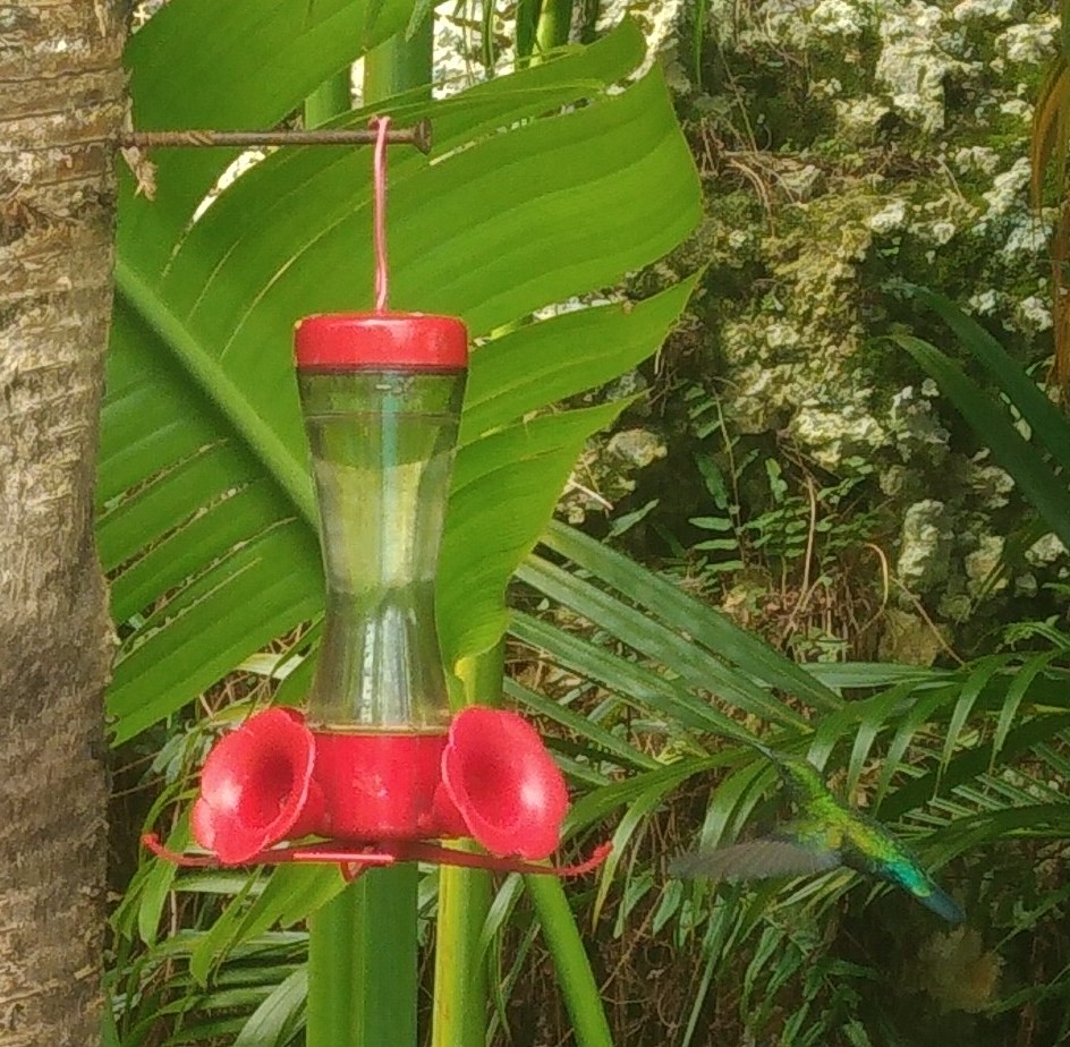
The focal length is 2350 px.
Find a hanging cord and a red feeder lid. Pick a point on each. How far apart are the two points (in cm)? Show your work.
Hanging cord: pixel (380, 212), depth ~ 80.3 cm
Red feeder lid: pixel (380, 342), depth ~ 76.4 cm
Gap across the image ~ 4.8 cm
Depth gap = 80.3 - 76.4 = 3.9 cm
Total distance = sqrt(gap across the image**2 + depth gap**2) = sqrt(4.8**2 + 3.9**2) = 6.2 cm
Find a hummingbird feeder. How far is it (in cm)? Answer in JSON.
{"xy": [382, 639], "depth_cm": 85.9}
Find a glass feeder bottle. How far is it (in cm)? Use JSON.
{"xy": [380, 510], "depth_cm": 88.2}
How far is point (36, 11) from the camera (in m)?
0.81
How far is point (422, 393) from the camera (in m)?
0.81
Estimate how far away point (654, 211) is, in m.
1.01
